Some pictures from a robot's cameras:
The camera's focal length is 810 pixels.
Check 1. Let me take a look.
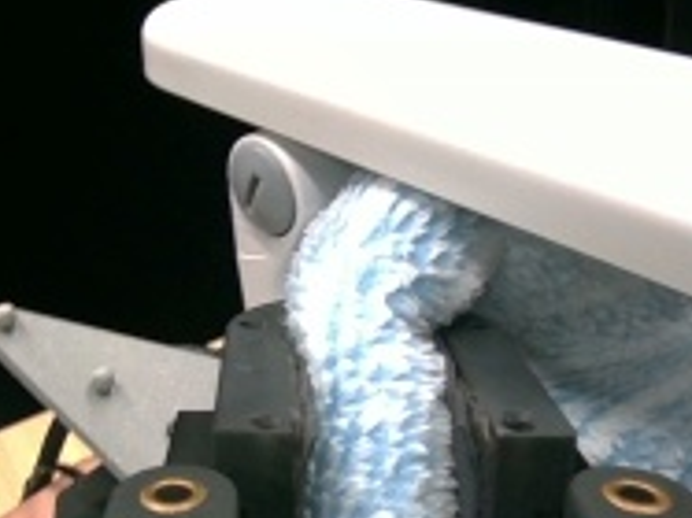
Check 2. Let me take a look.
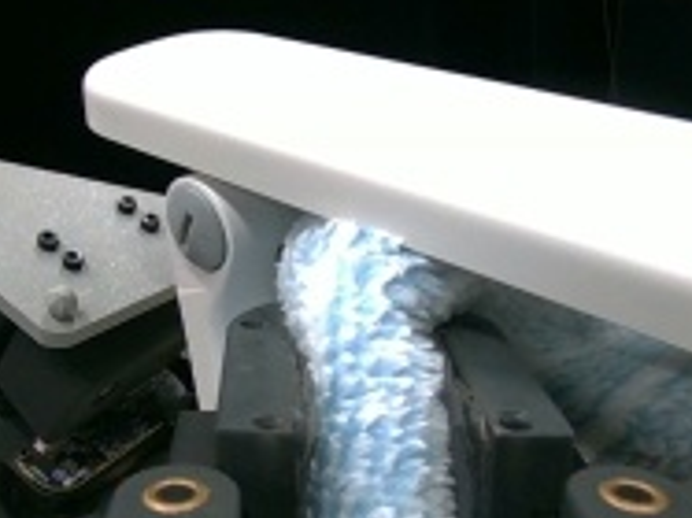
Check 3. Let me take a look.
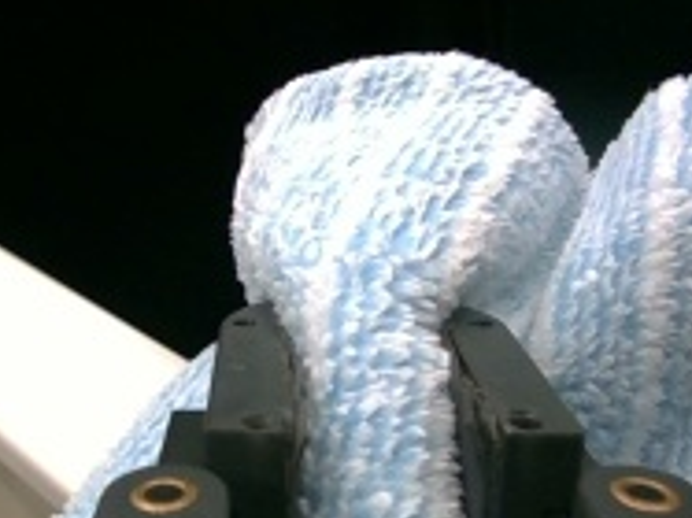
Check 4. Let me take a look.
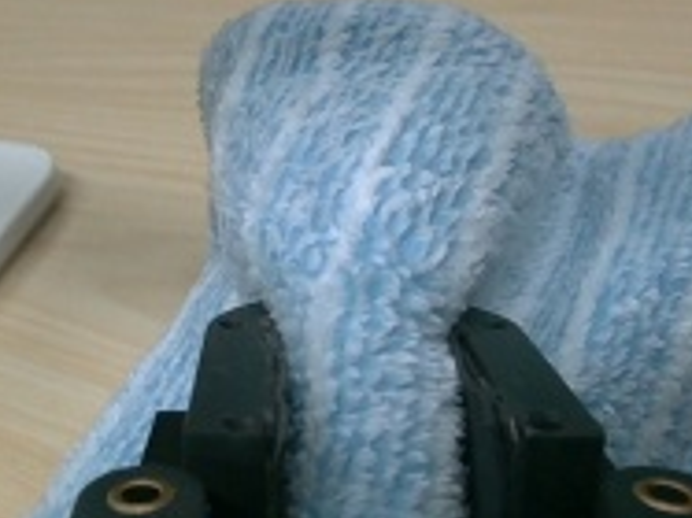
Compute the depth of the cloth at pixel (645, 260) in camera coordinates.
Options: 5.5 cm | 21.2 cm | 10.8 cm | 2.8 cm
10.8 cm
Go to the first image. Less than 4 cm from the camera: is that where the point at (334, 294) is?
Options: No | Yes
No
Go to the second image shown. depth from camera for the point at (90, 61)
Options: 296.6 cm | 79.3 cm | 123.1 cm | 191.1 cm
123.1 cm
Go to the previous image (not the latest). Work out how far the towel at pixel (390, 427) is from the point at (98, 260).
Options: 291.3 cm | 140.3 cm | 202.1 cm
140.3 cm
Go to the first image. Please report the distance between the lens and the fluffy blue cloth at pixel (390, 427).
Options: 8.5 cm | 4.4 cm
8.5 cm
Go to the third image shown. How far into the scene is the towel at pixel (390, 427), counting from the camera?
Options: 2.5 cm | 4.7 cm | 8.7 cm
8.7 cm
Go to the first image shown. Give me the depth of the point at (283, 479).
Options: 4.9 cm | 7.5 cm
7.5 cm
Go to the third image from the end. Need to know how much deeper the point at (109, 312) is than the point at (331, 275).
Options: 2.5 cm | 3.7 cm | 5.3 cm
5.3 cm
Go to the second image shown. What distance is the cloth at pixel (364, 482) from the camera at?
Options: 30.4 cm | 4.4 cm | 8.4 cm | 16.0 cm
8.4 cm
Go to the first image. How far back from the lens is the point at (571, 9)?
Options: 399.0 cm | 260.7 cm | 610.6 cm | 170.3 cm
170.3 cm
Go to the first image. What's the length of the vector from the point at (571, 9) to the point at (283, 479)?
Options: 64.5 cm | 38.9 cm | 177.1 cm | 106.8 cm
177.1 cm
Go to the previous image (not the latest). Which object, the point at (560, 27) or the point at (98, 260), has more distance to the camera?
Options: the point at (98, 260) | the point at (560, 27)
the point at (560, 27)
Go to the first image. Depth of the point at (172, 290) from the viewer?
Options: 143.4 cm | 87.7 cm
143.4 cm
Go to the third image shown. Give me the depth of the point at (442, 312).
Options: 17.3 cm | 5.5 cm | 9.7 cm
9.7 cm
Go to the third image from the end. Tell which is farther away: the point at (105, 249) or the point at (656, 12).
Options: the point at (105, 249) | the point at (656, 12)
the point at (656, 12)
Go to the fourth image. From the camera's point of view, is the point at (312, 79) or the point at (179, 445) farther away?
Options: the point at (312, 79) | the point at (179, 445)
the point at (312, 79)
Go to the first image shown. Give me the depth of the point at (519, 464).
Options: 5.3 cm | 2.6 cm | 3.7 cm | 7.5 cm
7.5 cm
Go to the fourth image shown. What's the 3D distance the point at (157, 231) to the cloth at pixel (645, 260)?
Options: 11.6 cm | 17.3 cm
17.3 cm
